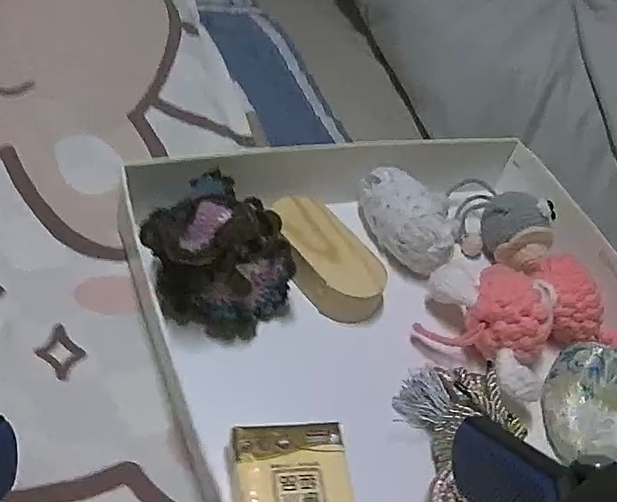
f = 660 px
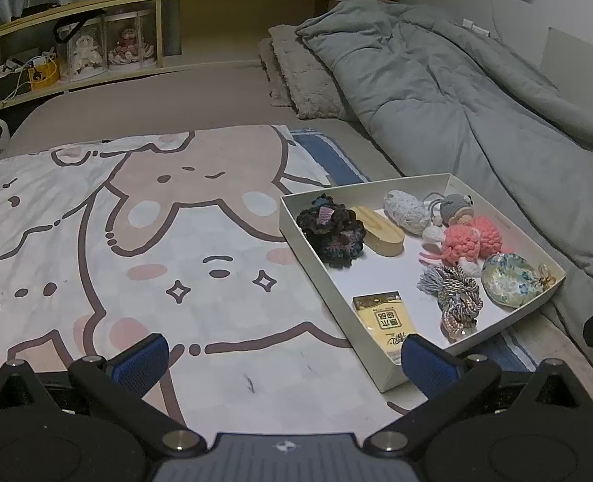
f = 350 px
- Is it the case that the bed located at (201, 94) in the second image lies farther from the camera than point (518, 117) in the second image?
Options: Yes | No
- Yes
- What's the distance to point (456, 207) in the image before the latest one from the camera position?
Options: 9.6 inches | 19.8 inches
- 19.8 inches
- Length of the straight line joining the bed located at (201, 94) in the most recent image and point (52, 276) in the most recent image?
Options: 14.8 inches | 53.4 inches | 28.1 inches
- 28.1 inches
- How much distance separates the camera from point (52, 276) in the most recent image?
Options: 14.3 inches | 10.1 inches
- 14.3 inches
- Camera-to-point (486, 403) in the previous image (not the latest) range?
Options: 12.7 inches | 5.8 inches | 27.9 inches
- 12.7 inches
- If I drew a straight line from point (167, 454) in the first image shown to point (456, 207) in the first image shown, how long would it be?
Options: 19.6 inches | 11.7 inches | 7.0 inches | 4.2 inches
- 11.7 inches
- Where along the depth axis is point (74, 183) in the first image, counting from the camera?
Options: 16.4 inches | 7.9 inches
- 16.4 inches
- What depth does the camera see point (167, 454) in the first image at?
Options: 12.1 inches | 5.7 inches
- 12.1 inches
